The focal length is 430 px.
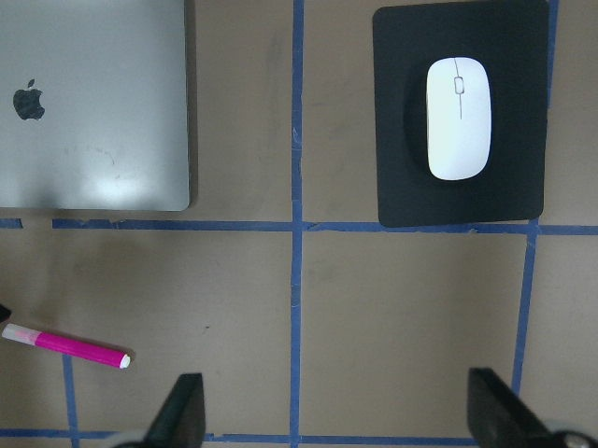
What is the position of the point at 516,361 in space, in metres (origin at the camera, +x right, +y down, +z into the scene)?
(0.229, 0.145, 0.460)

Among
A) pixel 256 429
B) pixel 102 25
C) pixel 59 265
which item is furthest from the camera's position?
pixel 256 429

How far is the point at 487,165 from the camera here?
0.422m

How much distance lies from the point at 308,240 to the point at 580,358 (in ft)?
1.040

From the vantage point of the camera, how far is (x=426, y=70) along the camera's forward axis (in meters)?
0.410

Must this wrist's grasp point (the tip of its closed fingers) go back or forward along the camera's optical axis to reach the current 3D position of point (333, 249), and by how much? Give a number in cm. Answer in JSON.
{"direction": "forward", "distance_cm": 27.9}

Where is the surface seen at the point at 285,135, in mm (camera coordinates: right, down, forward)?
(-14, -87, 420)

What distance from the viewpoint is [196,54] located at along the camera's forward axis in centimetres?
40.8

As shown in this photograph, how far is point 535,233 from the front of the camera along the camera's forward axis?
436mm

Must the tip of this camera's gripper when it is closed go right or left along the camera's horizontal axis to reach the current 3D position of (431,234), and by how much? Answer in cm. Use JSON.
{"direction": "right", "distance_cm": 11.9}

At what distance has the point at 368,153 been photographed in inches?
16.66

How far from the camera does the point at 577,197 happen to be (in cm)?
43.0

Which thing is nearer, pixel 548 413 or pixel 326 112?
pixel 326 112

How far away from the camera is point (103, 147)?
0.417 m

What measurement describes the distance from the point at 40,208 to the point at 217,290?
0.193 meters

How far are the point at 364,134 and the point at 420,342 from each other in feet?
0.731

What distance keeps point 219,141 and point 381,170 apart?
0.161m

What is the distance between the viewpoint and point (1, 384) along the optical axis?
0.464 meters

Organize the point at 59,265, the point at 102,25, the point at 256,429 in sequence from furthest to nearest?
1. the point at 256,429
2. the point at 59,265
3. the point at 102,25

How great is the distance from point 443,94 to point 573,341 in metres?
0.295

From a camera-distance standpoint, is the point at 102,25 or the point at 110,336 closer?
the point at 102,25

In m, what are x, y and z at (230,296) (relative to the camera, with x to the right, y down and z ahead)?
(-0.072, 0.073, 0.448)

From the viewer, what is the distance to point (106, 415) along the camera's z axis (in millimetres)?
471

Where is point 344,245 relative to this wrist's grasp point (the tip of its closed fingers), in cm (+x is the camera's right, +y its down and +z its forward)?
(3.2, -3.7, 27.8)

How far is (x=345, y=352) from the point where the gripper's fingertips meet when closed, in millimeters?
309

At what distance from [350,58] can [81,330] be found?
388mm
